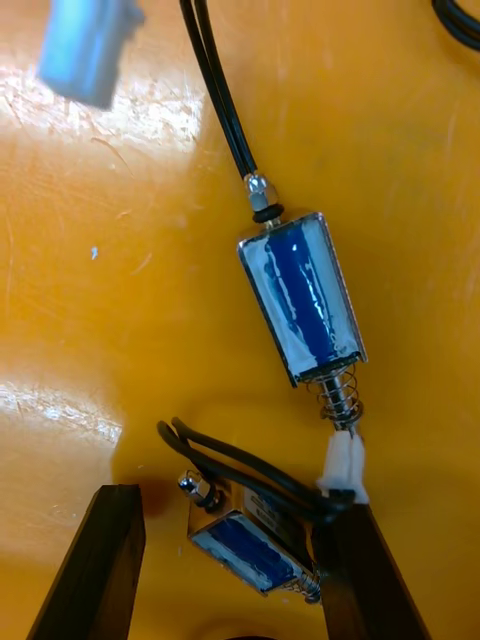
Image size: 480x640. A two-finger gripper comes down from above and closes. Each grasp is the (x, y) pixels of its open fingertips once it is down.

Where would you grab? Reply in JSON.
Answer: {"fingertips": [[210, 322], [391, 252]]}

